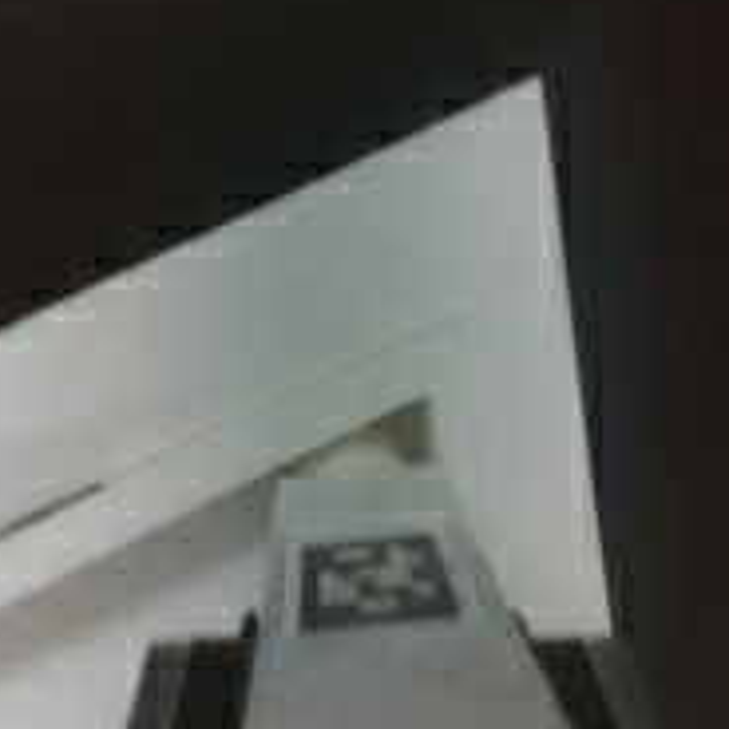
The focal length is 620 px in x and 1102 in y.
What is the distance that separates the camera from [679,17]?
13.5 cm

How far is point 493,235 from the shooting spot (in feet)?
0.36

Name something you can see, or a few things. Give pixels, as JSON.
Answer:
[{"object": "leg", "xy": [386, 584]}]

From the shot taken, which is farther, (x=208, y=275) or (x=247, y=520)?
(x=247, y=520)

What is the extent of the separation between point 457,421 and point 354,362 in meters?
0.02

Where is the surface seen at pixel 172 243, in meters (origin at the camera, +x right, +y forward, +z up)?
(-0.043, 0.140, 0.015)

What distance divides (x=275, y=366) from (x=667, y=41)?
0.09 metres

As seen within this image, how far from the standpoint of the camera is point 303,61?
0.14 metres

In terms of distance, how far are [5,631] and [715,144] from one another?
17.3 cm

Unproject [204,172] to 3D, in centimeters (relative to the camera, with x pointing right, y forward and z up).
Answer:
(-3.6, 13.9, 2.4)

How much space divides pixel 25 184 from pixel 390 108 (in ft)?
0.27

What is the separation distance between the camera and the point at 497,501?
0.376 ft

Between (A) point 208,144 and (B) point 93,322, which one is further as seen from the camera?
(A) point 208,144

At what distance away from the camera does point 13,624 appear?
0.15m

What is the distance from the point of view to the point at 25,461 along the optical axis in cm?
11.6

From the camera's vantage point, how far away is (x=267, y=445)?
0.376 ft

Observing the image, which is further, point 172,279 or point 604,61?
point 604,61

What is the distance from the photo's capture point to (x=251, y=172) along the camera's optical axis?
0.455ft
